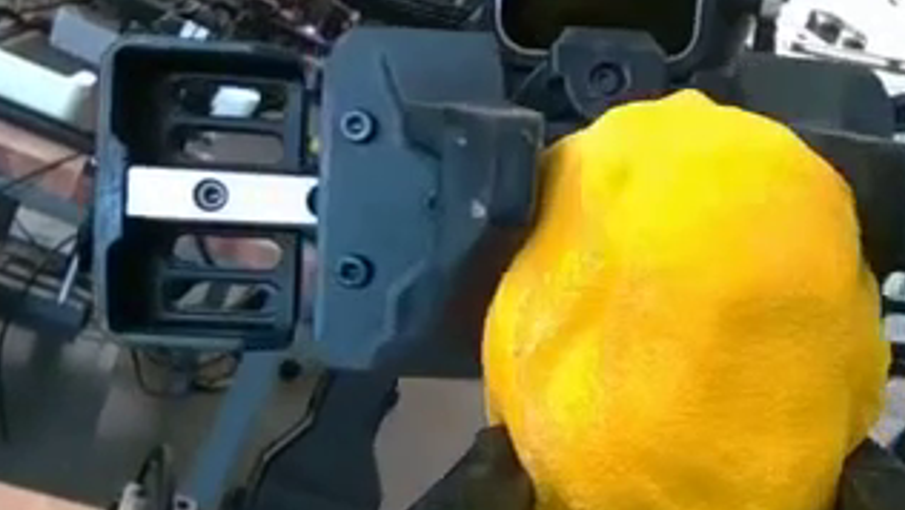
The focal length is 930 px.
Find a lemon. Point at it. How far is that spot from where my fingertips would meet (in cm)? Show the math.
Where the fingertips would meet: pixel (673, 476), depth ≈ 11.0 cm
Lemon: pixel (683, 393), depth ≈ 8.6 cm
Ahead = object depth - fingertip depth = 8.6 - 11.0 = -2.4 cm
Right of the fingertips ≈ -0.1 cm
Down from the fingertips ≈ -1.2 cm
Total distance = sqrt(ahead^2 + right^2 + down^2) = sqrt((-2.4)^2 + (-0.1)^2 + (-1.2)^2) = 2.7 cm
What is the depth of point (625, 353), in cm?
8.7
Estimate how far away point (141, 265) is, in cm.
17.4
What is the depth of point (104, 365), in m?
2.416
